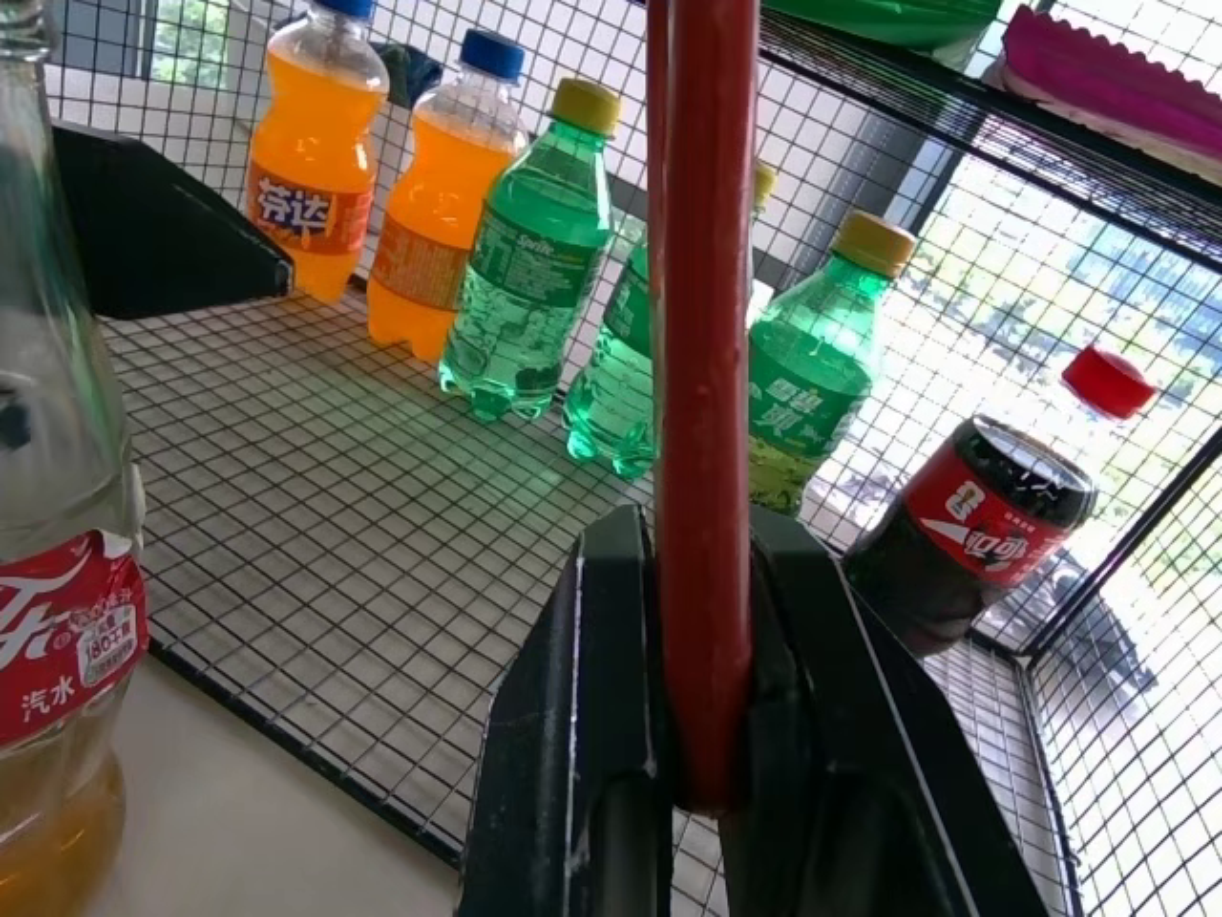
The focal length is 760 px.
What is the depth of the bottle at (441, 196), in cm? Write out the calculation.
Physical span ≈ 15.8 cm
Edge pixels: (382, 345), (505, 38)
Apparent span = √((505 − 382)² + (345 − 38)²) = 331 px
Depth = focal length × physical span ÷ apparent span = 760 × 15.8 ÷ 331 = 36.3 cm
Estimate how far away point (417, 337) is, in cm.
38.1
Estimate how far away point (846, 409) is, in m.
0.317
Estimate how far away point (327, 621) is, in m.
0.239
